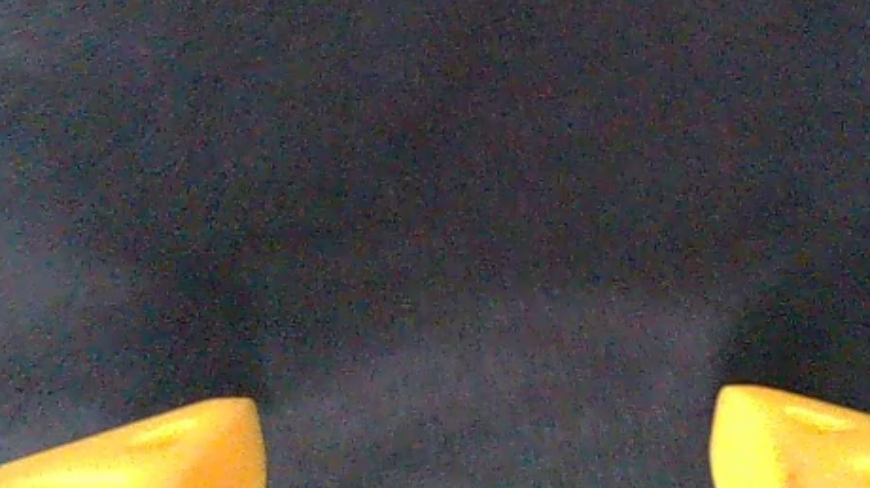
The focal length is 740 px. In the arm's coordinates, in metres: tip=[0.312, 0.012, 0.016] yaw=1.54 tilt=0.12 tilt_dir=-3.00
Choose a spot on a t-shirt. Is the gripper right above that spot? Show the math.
T-shirt: at (477, 34)
Spot straight below the gripper: (487, 390)
Offset right in the image ≈ 0.000 m
Offset up in the image ≈ 0.048 m
Image right, in the arm's axes = (cos(yaw), sin(yaw)) = (cos(1.54), sin(1.54)) = (0.031, 1.000)
Image up, in the arm's axes = (-sin(yaw), cos(yaw)) = (-1.000, 0.031)
Move = offset right × image right + offset up × image up = 0.000 × (0.031, 1.000) + 0.048 × (-1.000, 0.031) = (-0.048, 0.001) m
Goal = tip + move = (0.312, 0.012) + (-0.048, 0.001) = (0.264, 0.013) m
Distance to move = √((-0.048)² + 0.001²) = 0.048 m
Lined up (within 0.02 m)? 0.048 ≥ 0.02, so no
